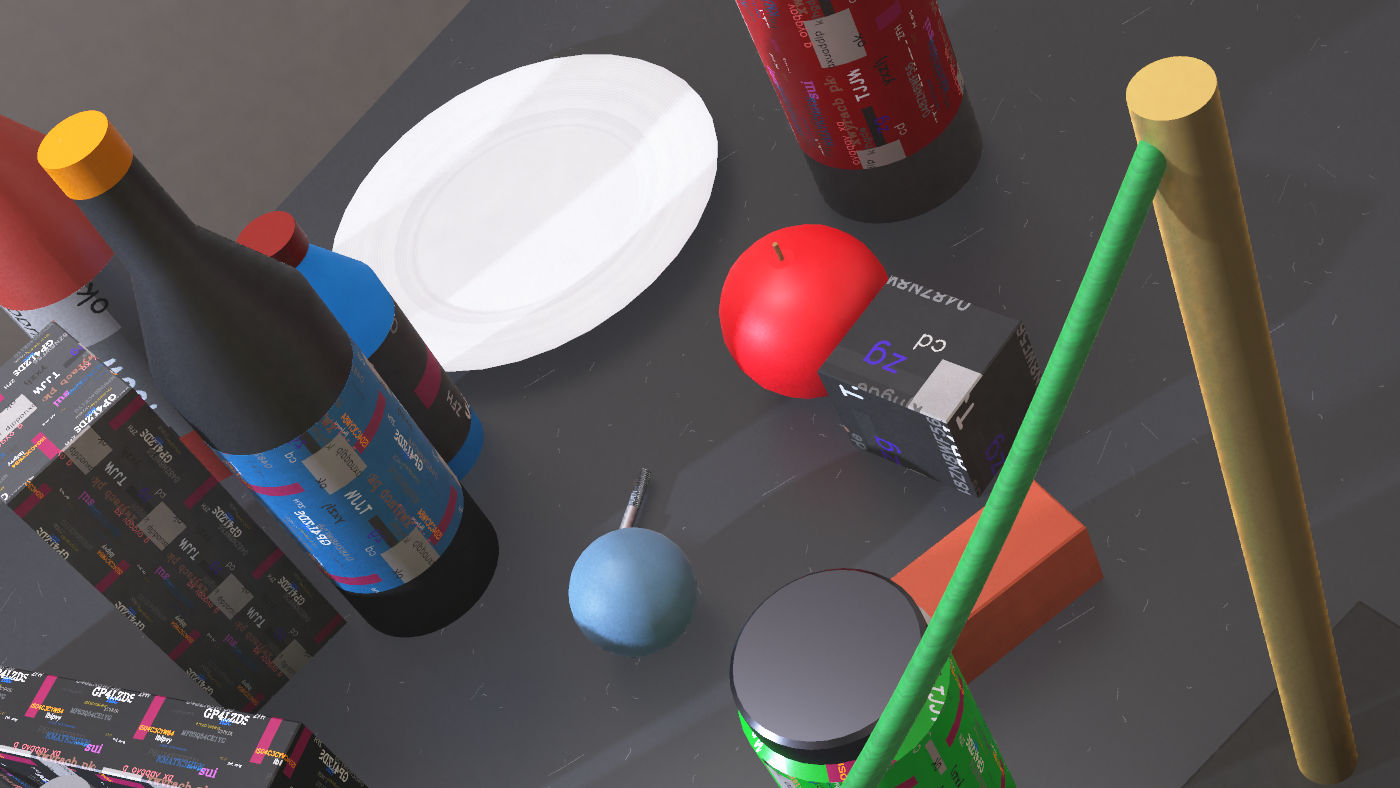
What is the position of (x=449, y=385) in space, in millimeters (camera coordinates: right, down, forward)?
(-123, -4, 966)

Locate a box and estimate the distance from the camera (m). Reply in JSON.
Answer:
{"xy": [152, 525], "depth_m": 0.847}

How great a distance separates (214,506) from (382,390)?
0.091 m

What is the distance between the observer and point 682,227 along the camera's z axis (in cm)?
101.6

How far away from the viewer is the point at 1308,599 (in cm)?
62.3

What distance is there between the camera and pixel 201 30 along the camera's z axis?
143.1cm

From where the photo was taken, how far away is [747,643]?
2.264ft

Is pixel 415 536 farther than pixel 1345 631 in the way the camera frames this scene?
Yes

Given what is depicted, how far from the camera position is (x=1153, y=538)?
0.821m

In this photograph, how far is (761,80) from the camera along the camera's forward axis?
1088 mm

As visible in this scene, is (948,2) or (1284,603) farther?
(948,2)

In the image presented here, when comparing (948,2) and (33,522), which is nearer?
(33,522)

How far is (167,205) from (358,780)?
261 mm

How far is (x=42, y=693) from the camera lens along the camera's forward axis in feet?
2.851

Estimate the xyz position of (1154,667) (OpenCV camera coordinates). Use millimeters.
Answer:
(182, 109, 785)

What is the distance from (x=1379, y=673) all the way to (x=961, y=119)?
1.169 feet

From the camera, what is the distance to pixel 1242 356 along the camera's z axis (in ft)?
1.739

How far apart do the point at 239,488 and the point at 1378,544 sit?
1.872 feet

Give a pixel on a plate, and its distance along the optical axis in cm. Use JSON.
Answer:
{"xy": [534, 205], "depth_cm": 108.3}
